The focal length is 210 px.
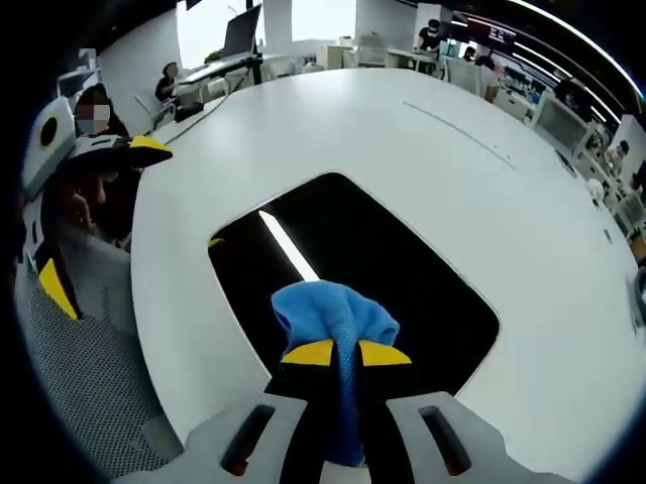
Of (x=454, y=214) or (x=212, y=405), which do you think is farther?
(x=454, y=214)

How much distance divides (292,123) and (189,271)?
0.937ft

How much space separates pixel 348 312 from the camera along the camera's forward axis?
0.118m

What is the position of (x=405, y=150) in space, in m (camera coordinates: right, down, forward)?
(0.098, -0.134, 0.266)

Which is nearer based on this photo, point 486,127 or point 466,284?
point 466,284

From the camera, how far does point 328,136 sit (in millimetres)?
283

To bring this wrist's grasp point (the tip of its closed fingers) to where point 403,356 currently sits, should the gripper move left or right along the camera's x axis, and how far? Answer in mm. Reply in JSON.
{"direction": "right", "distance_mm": 20}

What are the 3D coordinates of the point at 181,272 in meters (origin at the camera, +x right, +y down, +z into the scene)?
(-0.145, 0.025, 0.162)

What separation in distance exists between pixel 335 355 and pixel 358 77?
0.789 m

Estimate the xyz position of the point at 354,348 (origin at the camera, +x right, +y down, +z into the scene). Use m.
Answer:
(0.010, 0.053, 0.102)

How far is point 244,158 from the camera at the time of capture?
25.8 cm

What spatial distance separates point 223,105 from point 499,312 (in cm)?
70.5

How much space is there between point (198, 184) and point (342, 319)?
0.253 m

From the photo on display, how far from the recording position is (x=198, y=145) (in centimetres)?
30.0

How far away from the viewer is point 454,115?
386mm

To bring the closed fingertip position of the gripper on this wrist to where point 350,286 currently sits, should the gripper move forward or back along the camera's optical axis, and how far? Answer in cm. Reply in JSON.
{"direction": "forward", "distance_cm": 2.5}

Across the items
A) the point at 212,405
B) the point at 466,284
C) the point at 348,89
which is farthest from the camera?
the point at 348,89

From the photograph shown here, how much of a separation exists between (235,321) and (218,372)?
0.044 m

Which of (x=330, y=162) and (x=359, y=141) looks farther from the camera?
(x=359, y=141)

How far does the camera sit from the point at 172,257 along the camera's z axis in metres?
0.171

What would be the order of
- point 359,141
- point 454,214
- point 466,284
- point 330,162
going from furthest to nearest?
point 359,141 > point 330,162 > point 454,214 > point 466,284

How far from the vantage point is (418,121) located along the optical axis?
0.334m

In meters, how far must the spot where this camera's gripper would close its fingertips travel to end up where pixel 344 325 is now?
0.021

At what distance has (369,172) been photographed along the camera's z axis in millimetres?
234

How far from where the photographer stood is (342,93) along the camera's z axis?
422 mm

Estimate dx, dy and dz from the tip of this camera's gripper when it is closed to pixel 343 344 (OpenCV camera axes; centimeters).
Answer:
(-0.7, -0.4, -2.4)

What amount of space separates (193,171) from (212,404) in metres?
0.296
